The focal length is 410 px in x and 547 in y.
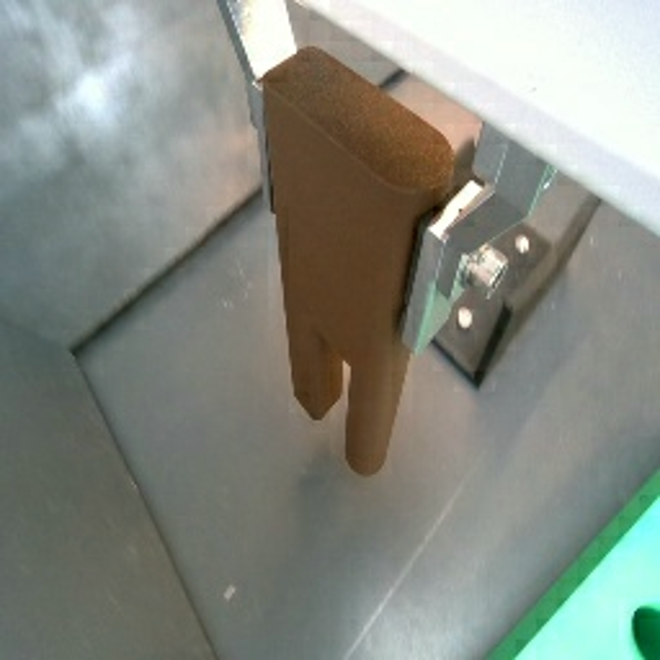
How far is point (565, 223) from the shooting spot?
342 millimetres

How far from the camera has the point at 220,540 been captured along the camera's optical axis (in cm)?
25.2

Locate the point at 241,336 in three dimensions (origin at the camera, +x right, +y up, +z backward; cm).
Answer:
(-6.3, -0.2, -31.2)

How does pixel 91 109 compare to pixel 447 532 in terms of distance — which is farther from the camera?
pixel 91 109

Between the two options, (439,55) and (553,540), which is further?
(553,540)

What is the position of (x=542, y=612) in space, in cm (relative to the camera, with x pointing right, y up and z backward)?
(11.2, -10.7, -20.4)

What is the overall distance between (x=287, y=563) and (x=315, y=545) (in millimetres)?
19

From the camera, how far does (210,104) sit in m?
0.342

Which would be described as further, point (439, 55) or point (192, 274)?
point (192, 274)

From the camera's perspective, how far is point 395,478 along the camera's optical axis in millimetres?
263

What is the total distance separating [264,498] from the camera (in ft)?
0.858

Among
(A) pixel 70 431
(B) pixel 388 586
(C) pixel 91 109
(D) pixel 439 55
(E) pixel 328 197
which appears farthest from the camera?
(C) pixel 91 109

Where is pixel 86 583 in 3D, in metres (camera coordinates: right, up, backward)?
(-0.121, -0.097, -0.205)

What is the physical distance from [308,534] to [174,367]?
0.454ft

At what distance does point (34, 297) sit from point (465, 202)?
313mm

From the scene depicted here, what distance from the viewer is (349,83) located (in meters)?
0.126

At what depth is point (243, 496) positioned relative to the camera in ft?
0.862

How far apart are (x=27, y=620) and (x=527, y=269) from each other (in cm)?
35.0

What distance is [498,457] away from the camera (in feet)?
0.867

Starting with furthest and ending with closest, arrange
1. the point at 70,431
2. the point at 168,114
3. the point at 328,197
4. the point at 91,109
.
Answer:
the point at 168,114, the point at 91,109, the point at 70,431, the point at 328,197

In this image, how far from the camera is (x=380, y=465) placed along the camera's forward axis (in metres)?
0.228

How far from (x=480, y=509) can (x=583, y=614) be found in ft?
0.240

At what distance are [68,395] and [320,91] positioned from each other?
0.810ft
